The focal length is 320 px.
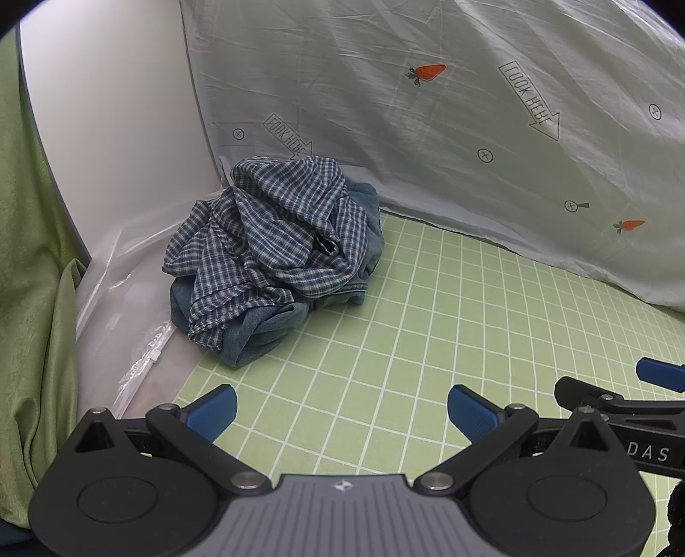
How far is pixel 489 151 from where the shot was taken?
0.467 meters

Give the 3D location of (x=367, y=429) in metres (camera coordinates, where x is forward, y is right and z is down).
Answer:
(0.310, 0.029, 0.119)

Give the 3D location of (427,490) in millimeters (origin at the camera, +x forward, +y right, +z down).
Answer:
(57, 18, 36)

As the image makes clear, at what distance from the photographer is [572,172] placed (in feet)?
1.343

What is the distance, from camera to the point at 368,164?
57.9 centimetres

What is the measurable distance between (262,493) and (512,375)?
1.250 feet

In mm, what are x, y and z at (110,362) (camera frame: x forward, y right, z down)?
(347, -306, 67)

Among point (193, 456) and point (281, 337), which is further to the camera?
point (281, 337)

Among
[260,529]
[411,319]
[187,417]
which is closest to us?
[260,529]

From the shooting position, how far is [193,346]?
0.377 m

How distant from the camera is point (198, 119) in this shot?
1.794 ft

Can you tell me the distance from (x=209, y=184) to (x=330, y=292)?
1.563 ft

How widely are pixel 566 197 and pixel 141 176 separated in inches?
30.91

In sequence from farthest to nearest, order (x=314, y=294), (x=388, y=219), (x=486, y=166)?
(x=388, y=219)
(x=486, y=166)
(x=314, y=294)

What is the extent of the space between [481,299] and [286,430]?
0.337m

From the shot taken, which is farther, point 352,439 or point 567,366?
point 567,366

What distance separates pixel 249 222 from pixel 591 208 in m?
0.582

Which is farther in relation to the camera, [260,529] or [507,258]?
[507,258]

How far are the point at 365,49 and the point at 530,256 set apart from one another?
19.19 inches

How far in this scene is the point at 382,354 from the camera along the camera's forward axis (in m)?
0.378

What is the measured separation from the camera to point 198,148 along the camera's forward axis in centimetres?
58.1

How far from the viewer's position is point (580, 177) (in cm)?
40.7

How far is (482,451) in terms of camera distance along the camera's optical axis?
6.9cm
